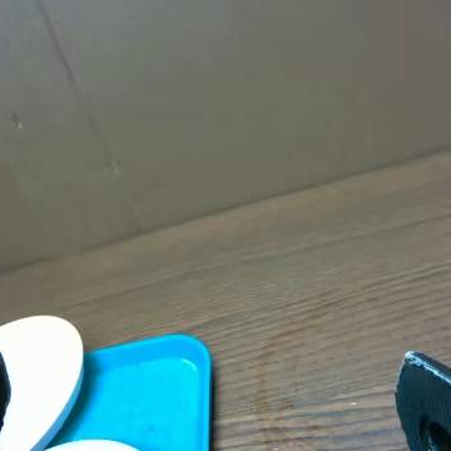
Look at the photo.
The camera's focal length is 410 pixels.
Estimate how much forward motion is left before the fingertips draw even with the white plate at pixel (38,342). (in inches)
The white plate at pixel (38,342): 10.2 in.
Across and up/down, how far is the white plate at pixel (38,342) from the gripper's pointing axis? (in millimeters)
You'd move 171 mm to the left and 216 mm down.
